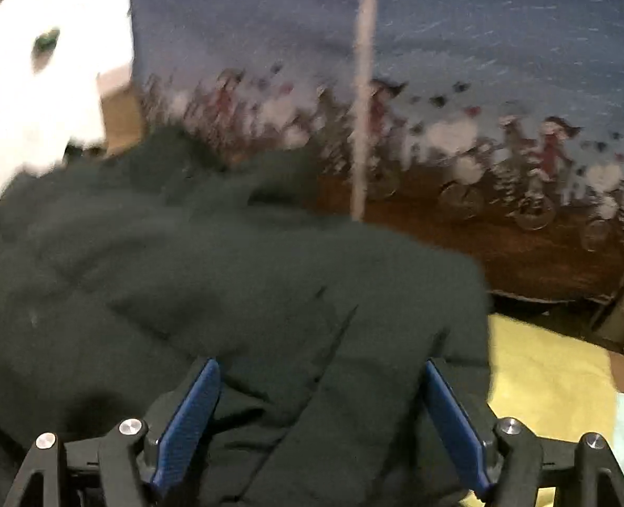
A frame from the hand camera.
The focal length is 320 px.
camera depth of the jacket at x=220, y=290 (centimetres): 15.3
